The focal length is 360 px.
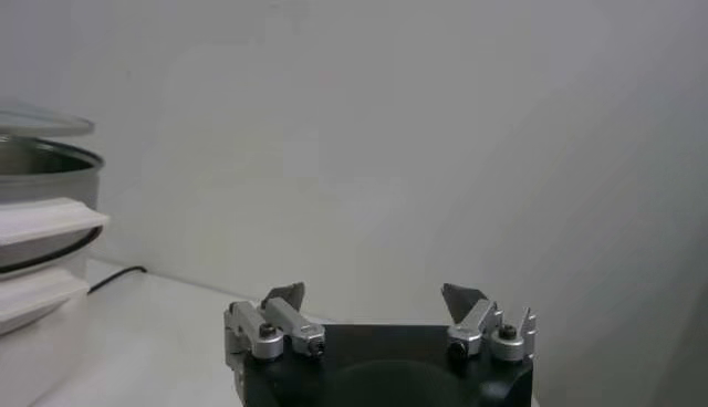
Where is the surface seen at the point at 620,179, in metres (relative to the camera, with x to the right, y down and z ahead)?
(0.363, -0.035, 0.498)

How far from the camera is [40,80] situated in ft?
1.975

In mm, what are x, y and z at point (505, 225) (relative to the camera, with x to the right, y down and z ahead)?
(216, 29, 532)

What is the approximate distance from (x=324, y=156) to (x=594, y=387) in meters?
0.545

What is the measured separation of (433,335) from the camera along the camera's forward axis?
0.160 m

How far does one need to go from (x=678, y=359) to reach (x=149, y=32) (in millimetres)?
940

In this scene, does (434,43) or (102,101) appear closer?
(434,43)

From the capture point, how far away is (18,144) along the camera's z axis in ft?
1.372

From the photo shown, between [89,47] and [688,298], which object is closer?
[688,298]

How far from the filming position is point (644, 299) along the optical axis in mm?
519

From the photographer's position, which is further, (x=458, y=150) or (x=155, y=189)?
(x=155, y=189)

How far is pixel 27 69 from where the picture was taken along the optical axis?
0.602m

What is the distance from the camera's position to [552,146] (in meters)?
0.505

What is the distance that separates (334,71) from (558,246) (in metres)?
0.416

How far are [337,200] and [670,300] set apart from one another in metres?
0.502

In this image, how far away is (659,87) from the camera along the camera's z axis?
0.474 metres

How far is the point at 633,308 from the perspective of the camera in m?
0.523

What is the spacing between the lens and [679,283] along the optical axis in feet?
1.666

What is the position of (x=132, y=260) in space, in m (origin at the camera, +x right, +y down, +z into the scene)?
(-0.399, 0.098, 0.634)

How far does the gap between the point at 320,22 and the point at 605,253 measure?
0.532 m

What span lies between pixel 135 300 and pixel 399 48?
0.538 m
